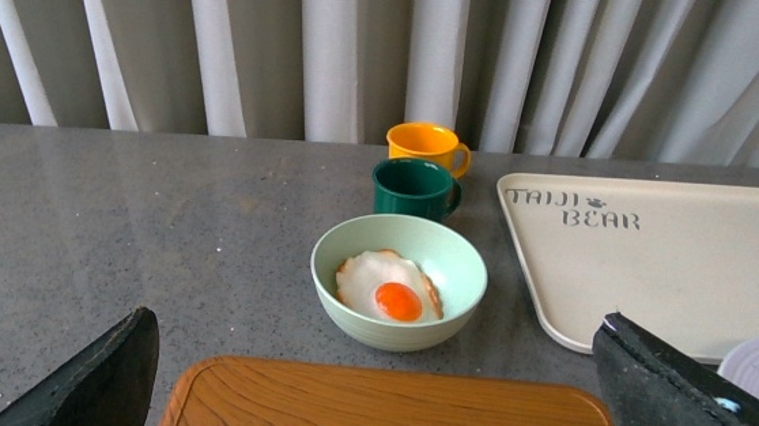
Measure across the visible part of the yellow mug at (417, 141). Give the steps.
Actual size ≈ 9.9 cm
Endpoints: (387, 132), (469, 158)
Apparent size = √((469 - 387)² + (158 - 132)²) = 86 px
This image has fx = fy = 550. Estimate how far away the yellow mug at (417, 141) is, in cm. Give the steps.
Depth = focal length × actual size / apparent size = 550 × 9.9 / 86 = 63.3 cm
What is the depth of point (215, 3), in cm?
60.9
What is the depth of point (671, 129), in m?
0.676
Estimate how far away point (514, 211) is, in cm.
58.1
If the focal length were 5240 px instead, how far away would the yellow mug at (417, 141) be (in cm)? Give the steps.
Depth = focal length × actual size / apparent size = 5240 × 9.9 / 86 = 603.2 cm
